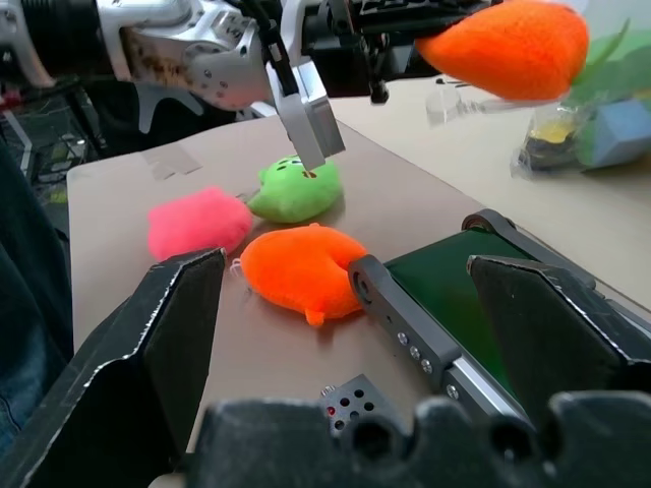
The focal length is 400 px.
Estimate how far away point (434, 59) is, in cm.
22.1
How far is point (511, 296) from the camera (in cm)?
8.4
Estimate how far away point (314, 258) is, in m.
0.307
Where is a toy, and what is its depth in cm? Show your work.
Position in the image: (297, 266)
Opposite edges: (286, 307), (331, 228)
Size in the image = √((331 − 286)² + (307 − 228)²) = 91 px
Actual size ≈ 7.4 cm
Distance = focal length × actual size ÷ size in the image = 400 × 7.4 ÷ 91 = 32.5 cm
